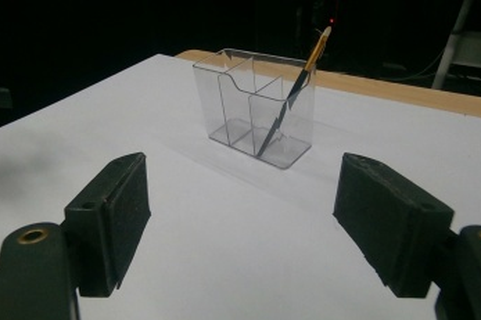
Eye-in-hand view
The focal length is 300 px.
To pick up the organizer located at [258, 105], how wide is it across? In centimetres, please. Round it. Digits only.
13
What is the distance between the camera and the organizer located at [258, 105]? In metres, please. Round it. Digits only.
0.31
